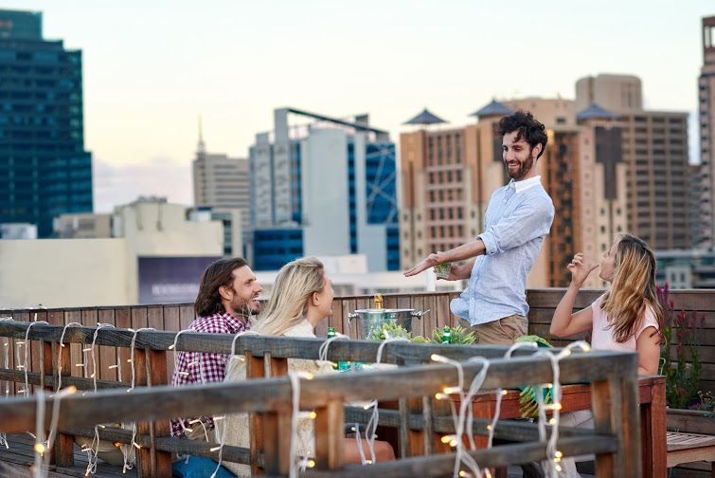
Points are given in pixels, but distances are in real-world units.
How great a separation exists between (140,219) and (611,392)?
196 feet

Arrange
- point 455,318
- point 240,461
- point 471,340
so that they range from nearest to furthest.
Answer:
point 240,461, point 471,340, point 455,318

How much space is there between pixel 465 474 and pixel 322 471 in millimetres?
391

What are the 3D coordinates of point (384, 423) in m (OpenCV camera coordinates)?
(0.07, 0.52, 3.05)

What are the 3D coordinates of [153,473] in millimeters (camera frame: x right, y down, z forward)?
(-676, 779, 3621)

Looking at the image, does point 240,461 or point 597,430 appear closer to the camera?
point 597,430

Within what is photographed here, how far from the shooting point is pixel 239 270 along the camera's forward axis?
452cm

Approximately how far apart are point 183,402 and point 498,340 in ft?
8.30

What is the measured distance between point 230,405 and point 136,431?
1.69 metres

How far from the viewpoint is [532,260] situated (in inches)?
180

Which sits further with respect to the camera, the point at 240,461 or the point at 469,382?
the point at 240,461

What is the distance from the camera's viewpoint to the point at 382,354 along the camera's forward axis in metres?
2.79

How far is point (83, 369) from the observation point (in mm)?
6070

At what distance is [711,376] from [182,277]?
209 ft

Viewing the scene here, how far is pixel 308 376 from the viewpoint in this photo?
85.2 inches

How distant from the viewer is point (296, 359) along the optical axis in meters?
3.63

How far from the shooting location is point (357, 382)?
86.4 inches

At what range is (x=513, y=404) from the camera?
349 centimetres

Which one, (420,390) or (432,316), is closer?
(420,390)

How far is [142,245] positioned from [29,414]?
6064cm

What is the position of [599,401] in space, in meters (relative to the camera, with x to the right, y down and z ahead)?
(0.55, 0.37, 2.49)

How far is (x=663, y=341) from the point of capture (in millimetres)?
5828

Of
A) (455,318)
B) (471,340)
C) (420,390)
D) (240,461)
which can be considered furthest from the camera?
(455,318)
